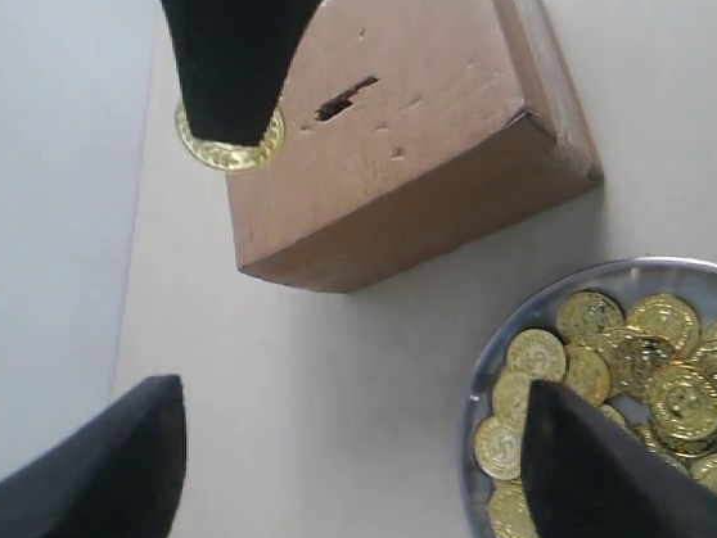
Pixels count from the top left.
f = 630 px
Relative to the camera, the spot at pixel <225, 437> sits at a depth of 51.9 cm.
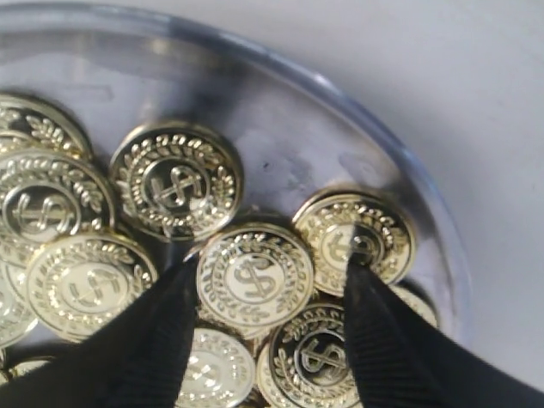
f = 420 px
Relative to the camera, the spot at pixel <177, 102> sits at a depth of 10.3 cm.
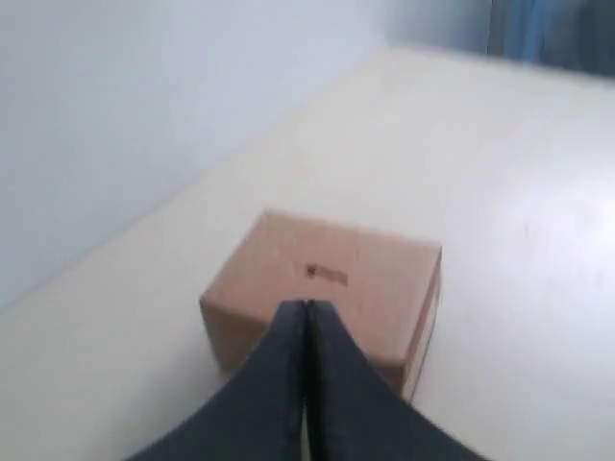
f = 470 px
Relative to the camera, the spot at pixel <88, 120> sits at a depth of 61.5 cm.
